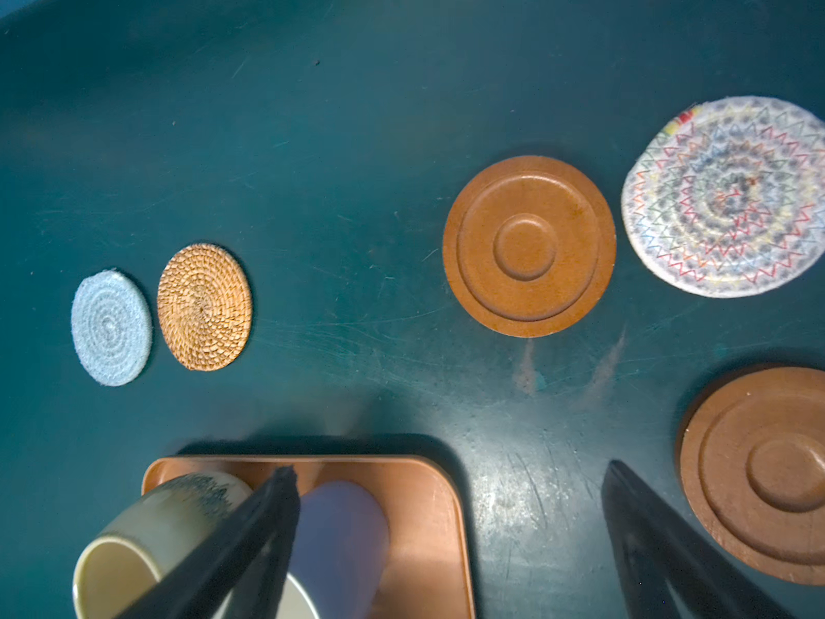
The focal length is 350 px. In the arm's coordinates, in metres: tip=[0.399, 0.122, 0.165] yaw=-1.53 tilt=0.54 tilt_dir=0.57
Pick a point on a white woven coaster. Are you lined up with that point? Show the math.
White woven coaster: pixel (737, 185)
Spot straight below the gripper: (503, 363)
Offset right in the image: about 0.131 m
Offset up in the image: about 0.103 m
Image right, in the arm's axes = (cos(yaw), sin(yaw)) = (cos(-1.53), sin(-1.53)) = (0.041, -0.999)
Image up, in the arm's axes = (-sin(yaw), cos(yaw)) = (0.999, 0.041)
Move = offset right * image right + offset up * image up = 0.131 * (0.041, -0.999) + 0.103 * (0.999, 0.041) = (0.108, -0.127) m
New position = tip + move = (0.399, 0.122) + (0.108, -0.127) = (0.507, -0.005) m
Distance to move = sqrt(0.108^2 + (-0.127)^2) = 0.167 m
Lined up (within 0.02 m)? 0.167 >= 0.02, so no
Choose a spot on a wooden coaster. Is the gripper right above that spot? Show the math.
Wooden coaster: pixel (806, 473)
Spot straight below the gripper: (503, 363)
Offset right in the image: about 0.165 m
Offset up in the image: about -0.048 m
Image right, in the arm's axes = (cos(yaw), sin(yaw)) = (cos(-1.53), sin(-1.53)) = (0.041, -0.999)
Image up, in the arm's axes = (-sin(yaw), cos(yaw)) = (0.999, 0.041)
Move = offset right * image right + offset up * image up = 0.165 * (0.041, -0.999) + (-0.048) * (0.999, 0.041) = (-0.041, -0.167) m
New position = tip + move = (0.399, 0.122) + (-0.041, -0.167) = (0.358, -0.045) m
Distance to move = sqrt((-0.041)^2 + (-0.167)^2) = 0.172 m
Lined up (within 0.02 m)? 0.172 >= 0.02, so no
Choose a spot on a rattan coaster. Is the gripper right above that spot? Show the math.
Rattan coaster: pixel (204, 293)
Spot straight below the gripper: (503, 363)
Offset right in the image: about -0.263 m
Offset up in the image: about 0.043 m
Image right, in the arm's axes = (cos(yaw), sin(yaw)) = (cos(-1.53), sin(-1.53)) = (0.041, -0.999)
Image up, in the arm's axes = (-sin(yaw), cos(yaw)) = (0.999, 0.041)
Move = offset right * image right + offset up * image up = -0.263 * (0.041, -0.999) + 0.043 * (0.999, 0.041) = (0.032, 0.265) m
New position = tip + move = (0.399, 0.122) + (0.032, 0.265) = (0.431, 0.387) m
Distance to move = sqrt(0.032^2 + 0.265^2) = 0.267 m
Lined up (within 0.02 m)? 0.267 >= 0.02, so no
